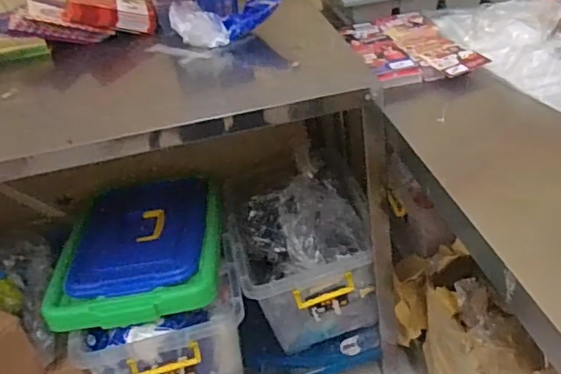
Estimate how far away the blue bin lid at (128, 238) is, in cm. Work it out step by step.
Edges: (79, 235), (204, 235)
True size ~ 30.6 cm
Apparent size = 204 - 79 = 125 px
Focal length ~ 550 px
Depth = focal length * true size / apparent size = 550 * 30.6 / 125 = 134.6 cm
